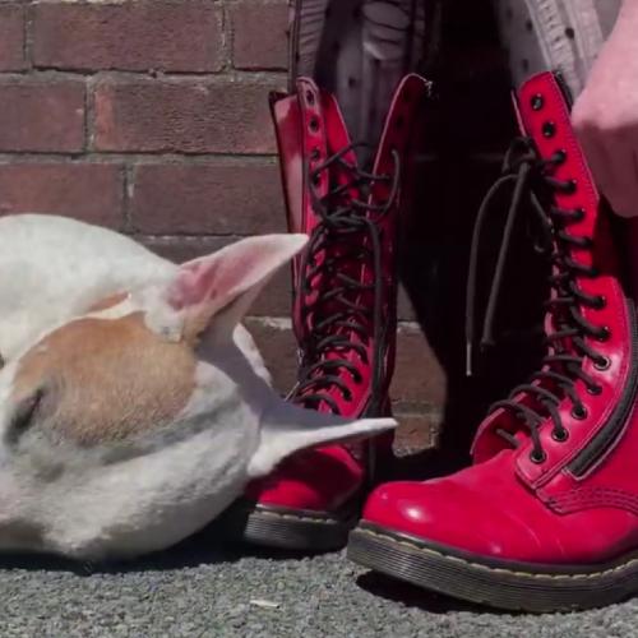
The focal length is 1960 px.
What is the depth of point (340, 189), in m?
1.771
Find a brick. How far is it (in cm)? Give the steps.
Pixel: (183, 116)
Opposite edges: (96, 114), (269, 119)
Size in pixels = sqrt((269 - 96)^2 + (119 - 114)^2) = 173 px
True size ≈ 18.3 cm
Depth = focal length * true size / size in pixels = 1960 * 18.3 / 173 = 207.3 cm
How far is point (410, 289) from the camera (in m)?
2.051
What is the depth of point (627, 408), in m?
1.539
